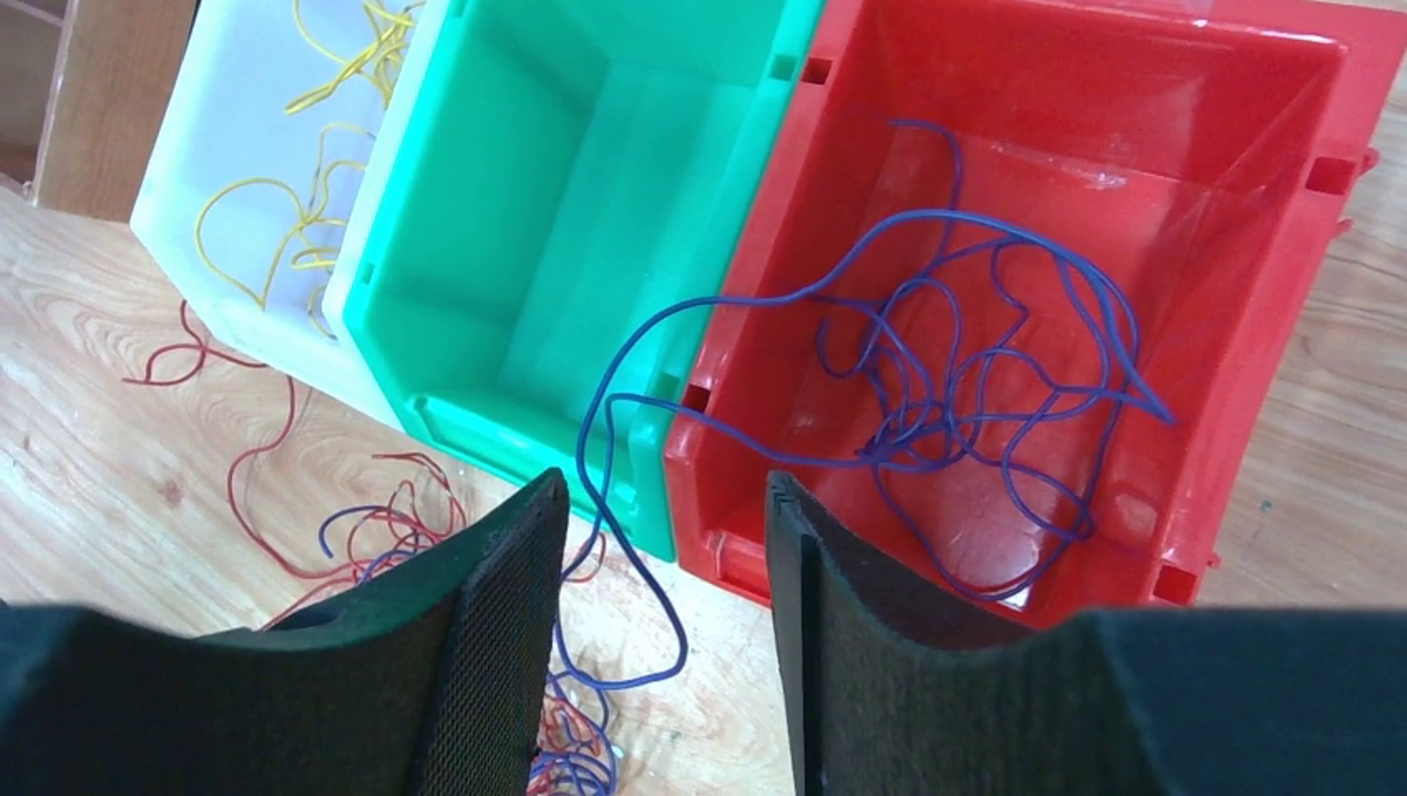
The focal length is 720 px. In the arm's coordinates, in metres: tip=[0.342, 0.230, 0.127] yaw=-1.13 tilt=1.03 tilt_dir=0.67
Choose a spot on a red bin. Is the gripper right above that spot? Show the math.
Red bin: pixel (1162, 135)
Going straight down, the gripper lands at: (791, 486)
Error right in the picture: about 0.113 m
Error up in the picture: about 0.097 m
Picture right, in the arm's axes = (cos(yaw), sin(yaw)) = (cos(-1.13), sin(-1.13)) = (0.427, -0.904)
Picture up, in the arm's axes = (-sin(yaw), cos(yaw)) = (0.904, 0.427)
Move = error right * picture right + error up * picture up = 0.113 * (0.427, -0.904) + 0.097 * (0.904, 0.427) = (0.136, -0.061) m
New position = tip + move = (0.342, 0.230) + (0.136, -0.061) = (0.478, 0.169) m
Length of the move = sqrt(0.136^2 + (-0.061)^2) = 0.149 m
Lined up (within 0.02 m)? 0.149 >= 0.02, so no
